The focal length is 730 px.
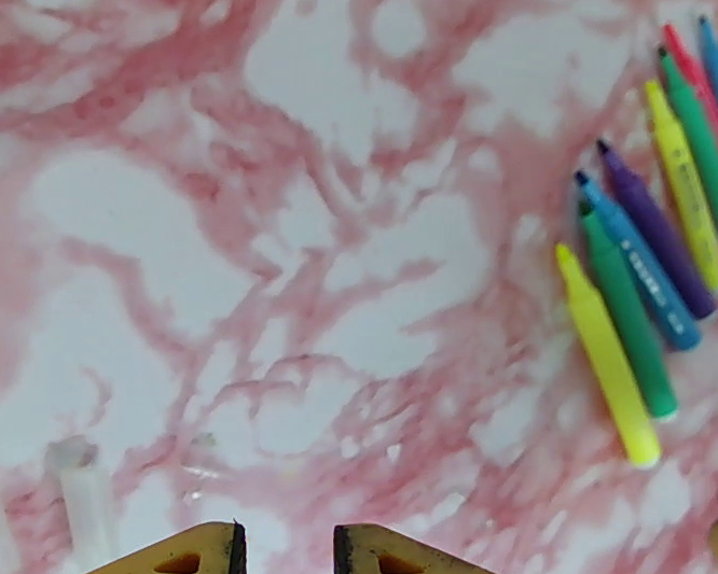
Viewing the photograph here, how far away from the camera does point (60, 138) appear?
219 mm

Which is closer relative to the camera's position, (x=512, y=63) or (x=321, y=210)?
(x=321, y=210)

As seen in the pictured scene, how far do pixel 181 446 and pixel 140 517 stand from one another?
2.8cm

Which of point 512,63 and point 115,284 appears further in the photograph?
point 512,63

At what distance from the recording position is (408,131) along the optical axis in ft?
0.934

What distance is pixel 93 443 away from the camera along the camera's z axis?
218 millimetres

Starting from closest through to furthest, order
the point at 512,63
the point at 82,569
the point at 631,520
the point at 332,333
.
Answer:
the point at 82,569 → the point at 332,333 → the point at 512,63 → the point at 631,520

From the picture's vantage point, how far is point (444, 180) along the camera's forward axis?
292 millimetres

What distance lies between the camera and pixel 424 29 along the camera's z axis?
0.293 m

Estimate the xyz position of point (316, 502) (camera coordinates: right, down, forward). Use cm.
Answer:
(-1.4, 7.8, 25.5)

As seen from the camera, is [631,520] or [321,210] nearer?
[321,210]

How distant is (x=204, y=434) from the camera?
9.30 inches

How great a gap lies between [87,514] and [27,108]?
0.436 feet

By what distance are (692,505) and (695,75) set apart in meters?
0.242

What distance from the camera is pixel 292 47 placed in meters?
0.262

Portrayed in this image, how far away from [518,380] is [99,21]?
21.6 centimetres

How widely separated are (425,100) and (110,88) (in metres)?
0.127

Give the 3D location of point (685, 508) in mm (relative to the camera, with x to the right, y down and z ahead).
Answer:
(184, 128, 363)

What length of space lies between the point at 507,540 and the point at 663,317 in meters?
0.135

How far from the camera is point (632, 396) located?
1.052 feet

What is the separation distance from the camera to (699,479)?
370 mm

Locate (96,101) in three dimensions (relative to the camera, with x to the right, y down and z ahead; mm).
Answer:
(-86, -60, 225)

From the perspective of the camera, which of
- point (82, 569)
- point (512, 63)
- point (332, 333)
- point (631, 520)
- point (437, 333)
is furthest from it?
point (631, 520)
